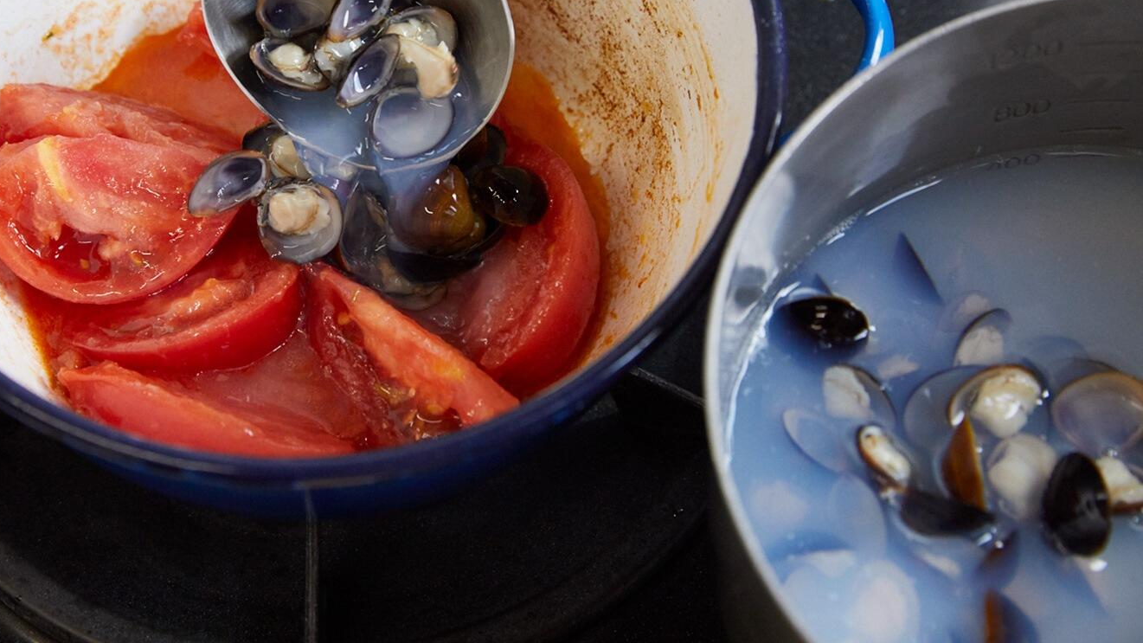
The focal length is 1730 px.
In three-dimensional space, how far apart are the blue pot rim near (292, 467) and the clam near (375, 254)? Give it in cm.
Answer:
9.9 centimeters
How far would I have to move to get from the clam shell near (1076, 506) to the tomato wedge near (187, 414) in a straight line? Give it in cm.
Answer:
18.1 centimeters
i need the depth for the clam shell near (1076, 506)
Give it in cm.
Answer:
33.3 centimeters
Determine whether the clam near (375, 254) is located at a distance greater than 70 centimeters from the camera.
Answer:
No
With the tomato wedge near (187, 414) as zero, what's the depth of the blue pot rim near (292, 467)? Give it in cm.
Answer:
-5.0 centimeters
